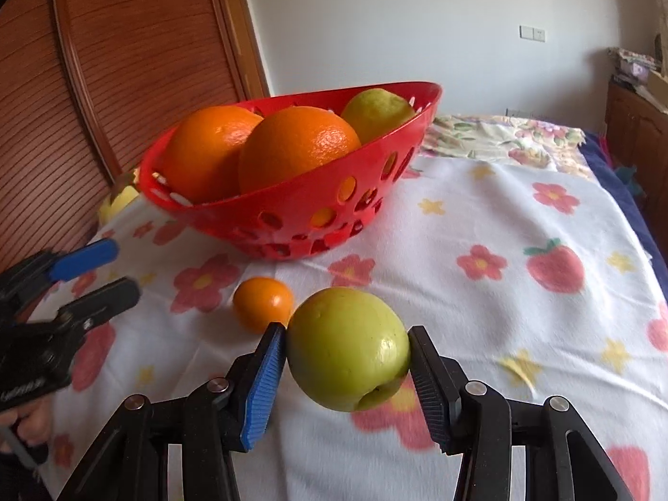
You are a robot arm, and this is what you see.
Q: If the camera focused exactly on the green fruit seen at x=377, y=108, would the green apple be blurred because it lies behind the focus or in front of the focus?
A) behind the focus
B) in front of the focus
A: B) in front of the focus
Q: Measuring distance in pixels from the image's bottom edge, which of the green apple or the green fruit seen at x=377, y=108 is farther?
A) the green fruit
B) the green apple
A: A) the green fruit
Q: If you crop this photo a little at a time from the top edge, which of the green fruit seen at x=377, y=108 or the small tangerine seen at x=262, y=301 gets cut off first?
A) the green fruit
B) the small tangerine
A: A) the green fruit
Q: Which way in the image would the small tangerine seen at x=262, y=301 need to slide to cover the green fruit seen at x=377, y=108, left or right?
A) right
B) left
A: A) right
